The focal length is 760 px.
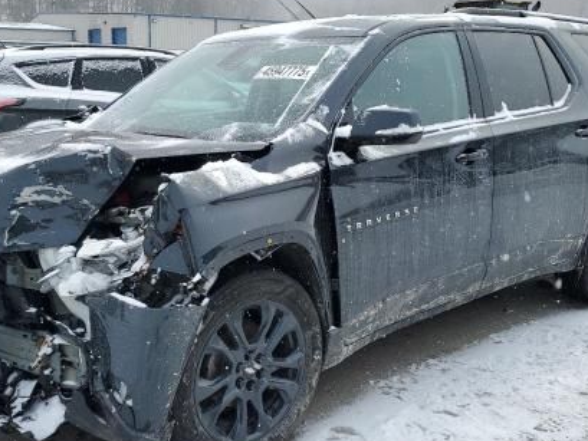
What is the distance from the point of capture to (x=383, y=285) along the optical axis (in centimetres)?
343

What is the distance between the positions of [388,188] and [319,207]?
44 cm

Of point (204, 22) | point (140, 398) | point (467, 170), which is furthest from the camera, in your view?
point (204, 22)

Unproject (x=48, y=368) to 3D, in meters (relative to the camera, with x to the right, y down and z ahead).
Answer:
(-0.83, 0.50, 2.52)

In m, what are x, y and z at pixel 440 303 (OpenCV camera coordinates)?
(0.74, 0.42, 3.89)

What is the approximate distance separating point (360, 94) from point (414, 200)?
0.55 metres

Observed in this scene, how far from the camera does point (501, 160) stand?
4.02 m

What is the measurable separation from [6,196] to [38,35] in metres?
63.2

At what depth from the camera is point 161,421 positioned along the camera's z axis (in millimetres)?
2541

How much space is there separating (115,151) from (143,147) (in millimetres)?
178

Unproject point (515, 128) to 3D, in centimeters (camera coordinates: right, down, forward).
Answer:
(118, -49, 414)

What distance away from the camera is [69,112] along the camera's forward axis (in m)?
7.94

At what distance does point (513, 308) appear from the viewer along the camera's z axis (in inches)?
202

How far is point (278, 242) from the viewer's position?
288 cm

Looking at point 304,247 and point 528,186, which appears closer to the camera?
point 304,247

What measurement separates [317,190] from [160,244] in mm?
803

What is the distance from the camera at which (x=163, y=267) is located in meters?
2.52

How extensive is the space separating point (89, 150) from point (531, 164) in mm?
2472

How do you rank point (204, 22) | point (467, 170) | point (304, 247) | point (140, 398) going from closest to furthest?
point (140, 398) → point (304, 247) → point (467, 170) → point (204, 22)

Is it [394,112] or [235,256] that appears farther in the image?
[394,112]

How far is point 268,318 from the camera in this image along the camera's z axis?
2.93 m

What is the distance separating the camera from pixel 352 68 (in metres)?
3.44

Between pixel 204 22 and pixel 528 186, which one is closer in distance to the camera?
pixel 528 186
